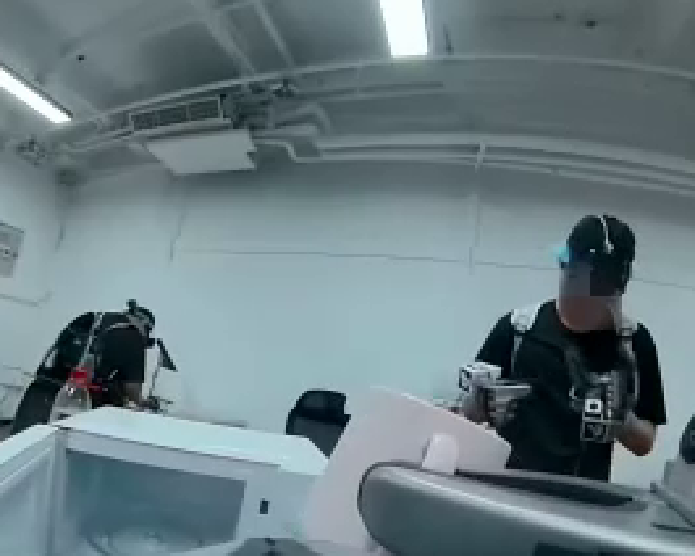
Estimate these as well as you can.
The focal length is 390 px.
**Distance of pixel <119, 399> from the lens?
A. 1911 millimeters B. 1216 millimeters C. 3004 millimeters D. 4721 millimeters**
A. 1911 millimeters

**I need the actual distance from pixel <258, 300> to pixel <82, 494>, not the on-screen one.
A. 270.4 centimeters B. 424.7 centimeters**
A. 270.4 centimeters

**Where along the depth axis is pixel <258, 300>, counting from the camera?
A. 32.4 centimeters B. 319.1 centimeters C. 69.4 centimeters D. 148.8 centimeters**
B. 319.1 centimeters

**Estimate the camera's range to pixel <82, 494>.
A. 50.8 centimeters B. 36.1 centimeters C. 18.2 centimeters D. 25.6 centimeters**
A. 50.8 centimeters

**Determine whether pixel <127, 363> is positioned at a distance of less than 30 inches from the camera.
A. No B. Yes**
A. No

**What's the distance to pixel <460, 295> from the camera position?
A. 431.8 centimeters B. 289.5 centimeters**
B. 289.5 centimeters

